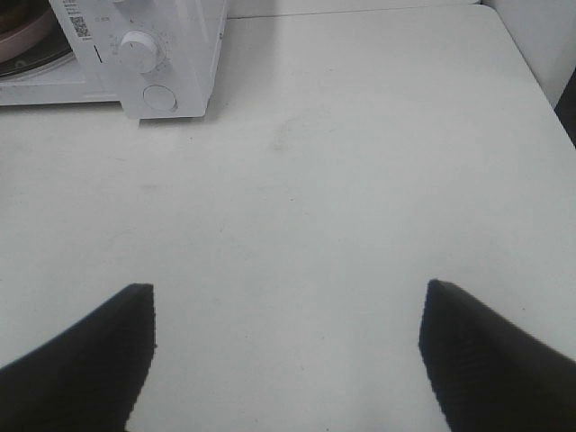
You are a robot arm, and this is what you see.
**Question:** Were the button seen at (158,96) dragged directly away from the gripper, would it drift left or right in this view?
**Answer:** Left

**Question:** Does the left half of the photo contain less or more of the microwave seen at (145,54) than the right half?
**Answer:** More

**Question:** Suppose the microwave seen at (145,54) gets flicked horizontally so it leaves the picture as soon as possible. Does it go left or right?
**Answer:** Left

